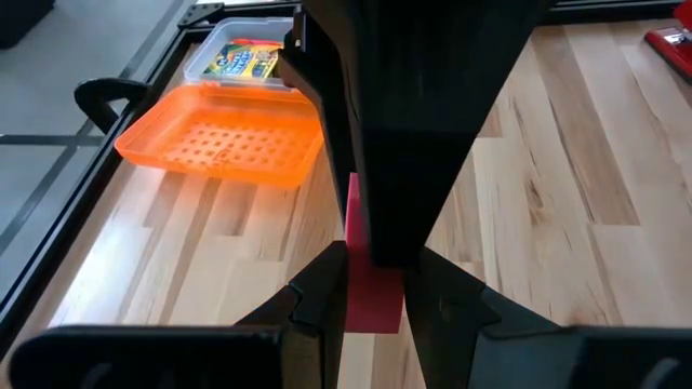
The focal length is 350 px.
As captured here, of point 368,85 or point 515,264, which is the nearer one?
point 368,85

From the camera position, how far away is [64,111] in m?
2.089

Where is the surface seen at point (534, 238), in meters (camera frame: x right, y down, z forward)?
(0.165, 0.036, 0.308)

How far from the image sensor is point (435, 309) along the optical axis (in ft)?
0.254

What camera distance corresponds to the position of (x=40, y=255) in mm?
345

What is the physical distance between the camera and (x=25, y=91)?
2.269 m

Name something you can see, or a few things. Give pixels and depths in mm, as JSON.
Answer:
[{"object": "orange lid", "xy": [222, 135], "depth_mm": 421}, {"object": "small pink eraser", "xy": [374, 303], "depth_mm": 104}, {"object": "yellow-green crayon box", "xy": [243, 59], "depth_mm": 463}]

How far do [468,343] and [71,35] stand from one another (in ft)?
11.605

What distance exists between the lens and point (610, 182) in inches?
12.95

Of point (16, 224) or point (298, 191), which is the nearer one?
point (298, 191)

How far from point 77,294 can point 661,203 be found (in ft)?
1.801

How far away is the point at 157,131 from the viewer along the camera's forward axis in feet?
1.324

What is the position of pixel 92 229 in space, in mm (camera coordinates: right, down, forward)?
(-277, 35, 376)

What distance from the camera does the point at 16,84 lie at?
7.619ft

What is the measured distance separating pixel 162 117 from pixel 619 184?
0.493 metres

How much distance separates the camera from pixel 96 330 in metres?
0.034

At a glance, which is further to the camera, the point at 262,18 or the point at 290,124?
the point at 262,18

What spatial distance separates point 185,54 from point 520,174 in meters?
0.510
